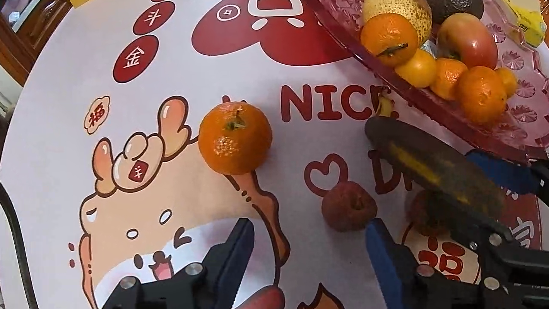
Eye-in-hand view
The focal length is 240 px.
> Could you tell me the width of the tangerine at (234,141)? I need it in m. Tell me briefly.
The breadth of the tangerine at (234,141) is about 0.043 m.
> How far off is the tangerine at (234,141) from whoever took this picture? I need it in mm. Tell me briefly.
From the viewpoint of this photo, the tangerine at (234,141) is 121 mm away.
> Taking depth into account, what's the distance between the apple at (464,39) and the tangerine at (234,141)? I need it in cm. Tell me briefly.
The distance separating the apple at (464,39) and the tangerine at (234,141) is roughly 19.9 cm.
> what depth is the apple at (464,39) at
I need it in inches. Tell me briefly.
The camera is separated from the apple at (464,39) by 5.9 in.
